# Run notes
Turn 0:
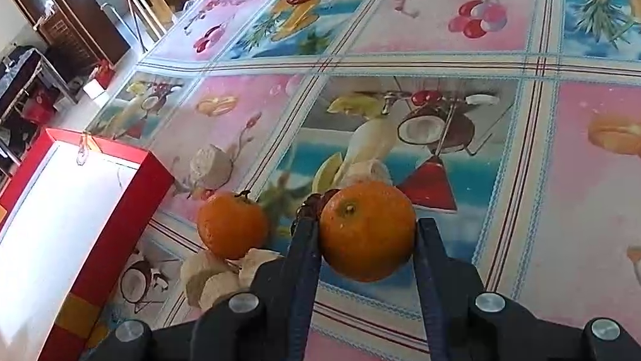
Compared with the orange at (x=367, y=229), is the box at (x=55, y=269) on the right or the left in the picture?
Left.
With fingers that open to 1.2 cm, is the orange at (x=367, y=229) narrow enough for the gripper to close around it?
No.
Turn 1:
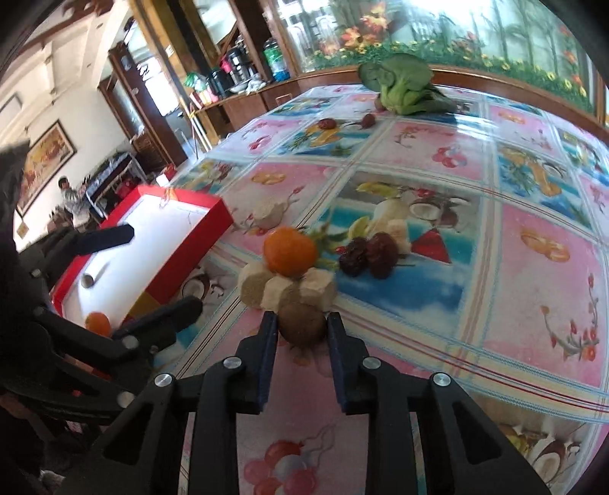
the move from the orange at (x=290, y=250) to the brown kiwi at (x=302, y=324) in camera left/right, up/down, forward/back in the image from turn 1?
0.7 cm right, 3.7 cm down and 2.7 cm back.
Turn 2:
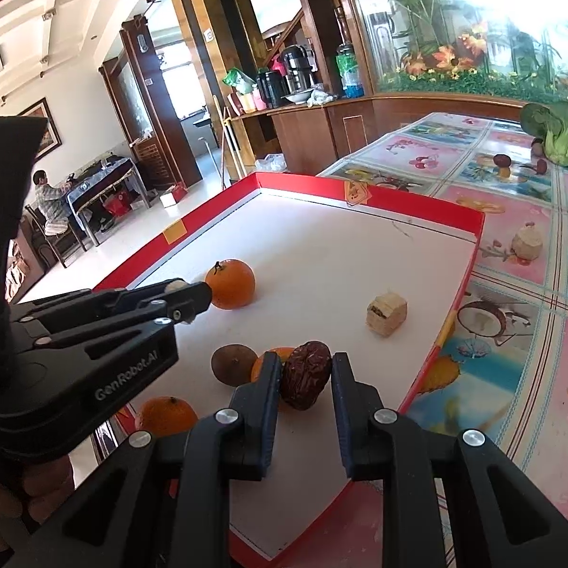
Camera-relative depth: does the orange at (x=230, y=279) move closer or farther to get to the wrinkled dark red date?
Closer.
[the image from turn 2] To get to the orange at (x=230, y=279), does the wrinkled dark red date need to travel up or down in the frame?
Up.
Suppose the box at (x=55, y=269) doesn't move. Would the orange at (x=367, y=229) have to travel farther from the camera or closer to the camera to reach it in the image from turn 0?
Farther.
